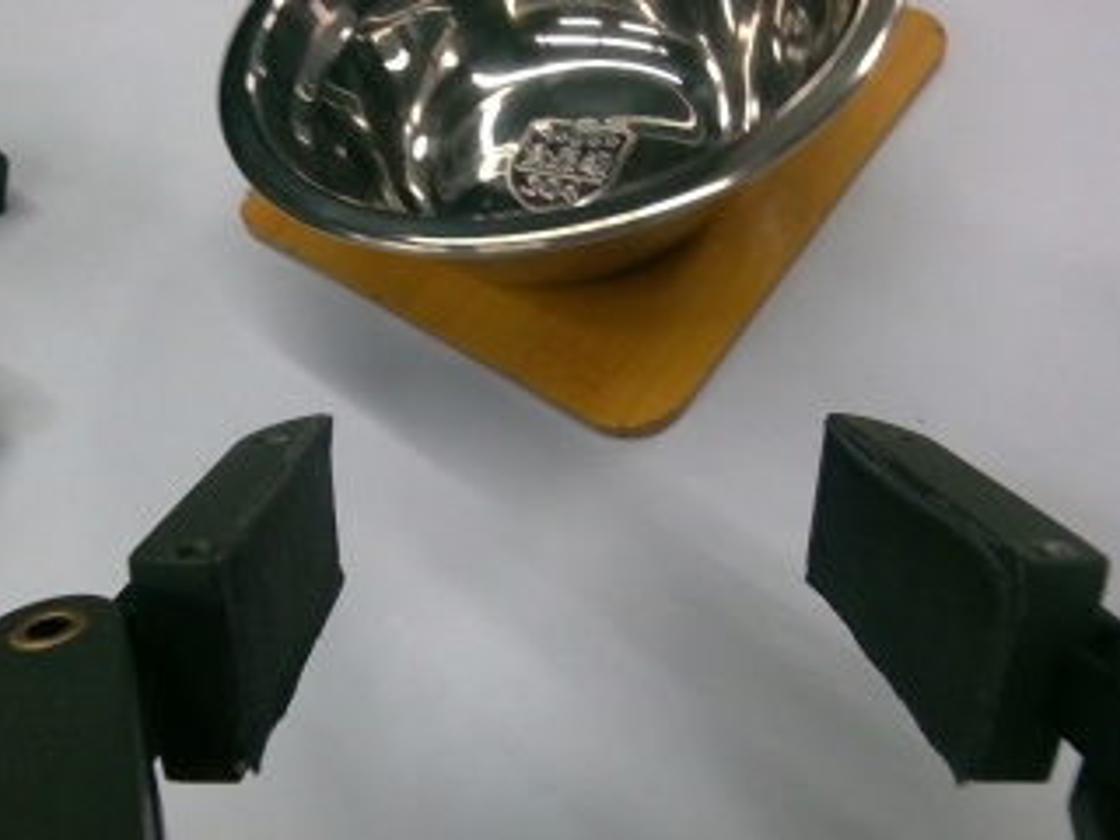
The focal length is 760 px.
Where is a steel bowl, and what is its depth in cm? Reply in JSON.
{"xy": [523, 134], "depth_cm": 19.9}
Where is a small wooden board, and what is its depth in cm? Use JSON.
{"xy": [614, 341], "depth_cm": 16.5}
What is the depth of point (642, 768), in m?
0.127
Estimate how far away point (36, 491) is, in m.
0.185
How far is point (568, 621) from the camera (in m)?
0.141
